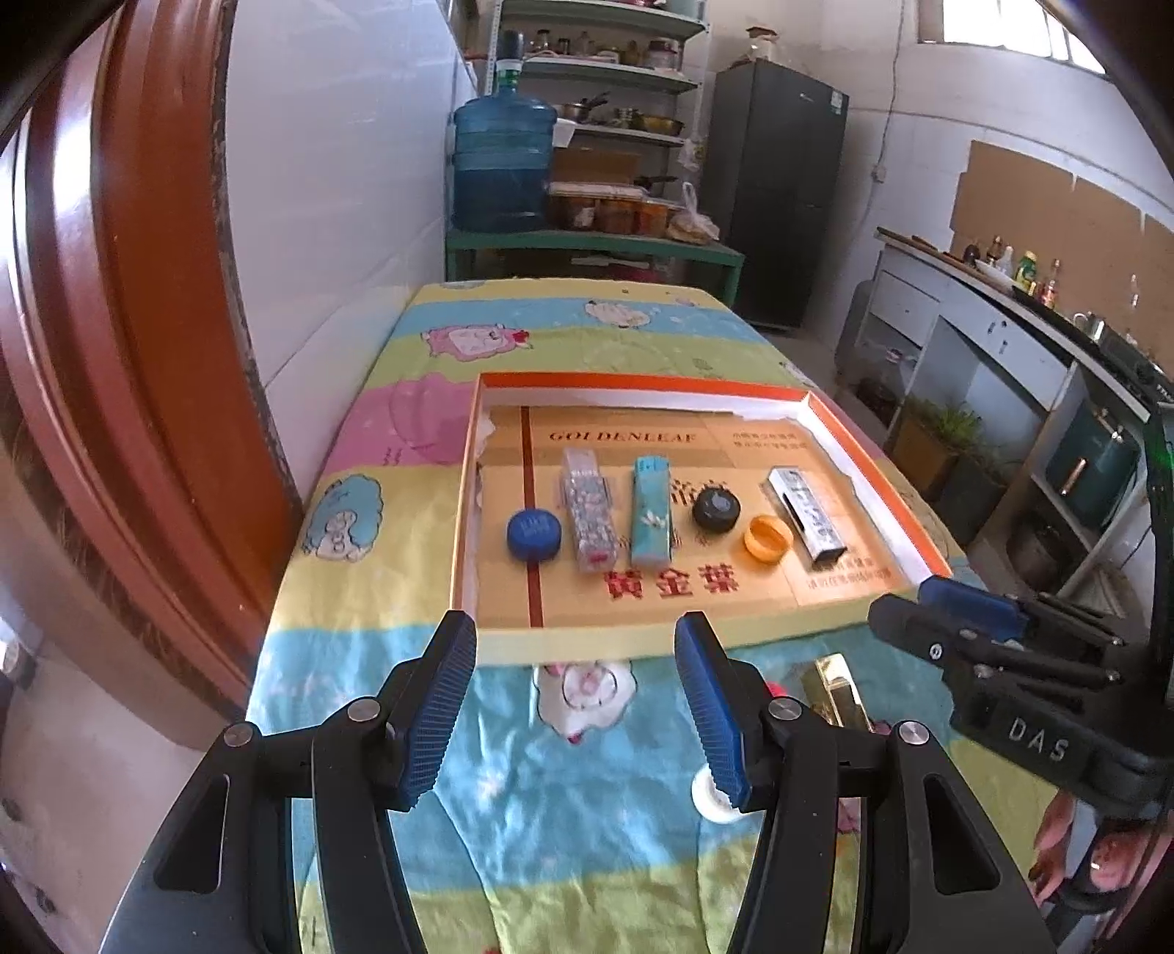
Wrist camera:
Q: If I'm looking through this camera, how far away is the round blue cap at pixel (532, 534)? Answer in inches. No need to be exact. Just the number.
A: 9
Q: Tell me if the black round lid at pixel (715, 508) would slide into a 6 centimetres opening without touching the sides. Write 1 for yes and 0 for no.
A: 1
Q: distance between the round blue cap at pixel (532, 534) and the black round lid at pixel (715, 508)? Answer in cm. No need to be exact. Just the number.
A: 11
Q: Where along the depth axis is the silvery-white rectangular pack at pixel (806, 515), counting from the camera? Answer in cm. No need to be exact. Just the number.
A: 27
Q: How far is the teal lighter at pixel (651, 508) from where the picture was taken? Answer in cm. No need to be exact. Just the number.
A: 26
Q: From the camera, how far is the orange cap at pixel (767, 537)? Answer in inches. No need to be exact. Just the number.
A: 11
